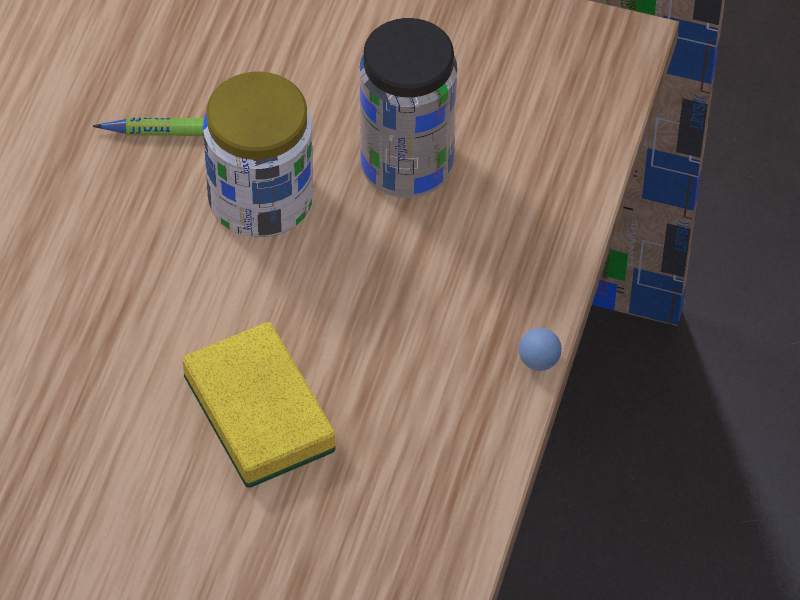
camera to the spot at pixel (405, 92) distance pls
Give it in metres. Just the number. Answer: 2.49
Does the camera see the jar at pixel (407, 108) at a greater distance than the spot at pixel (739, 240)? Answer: no
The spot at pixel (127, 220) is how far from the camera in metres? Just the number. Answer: 2.58
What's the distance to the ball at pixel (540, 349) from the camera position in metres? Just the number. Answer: 2.48
